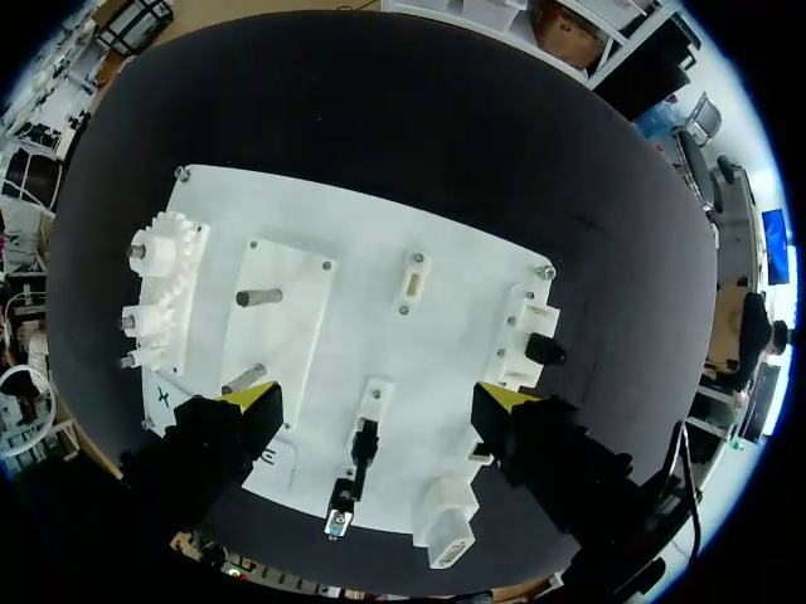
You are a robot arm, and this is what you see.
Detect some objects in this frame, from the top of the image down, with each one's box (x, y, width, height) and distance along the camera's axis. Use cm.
white plastic board: [165, 166, 385, 368]; 15.6 cm
white plastic gear: [145, 211, 54, 97]; 13.6 cm
white rectangular connector: [395, 250, 37, 65]; 15.0 cm
metal peg: [236, 288, 47, 19]; 11.0 cm
metal peg: [222, 364, 45, 31]; 13.3 cm

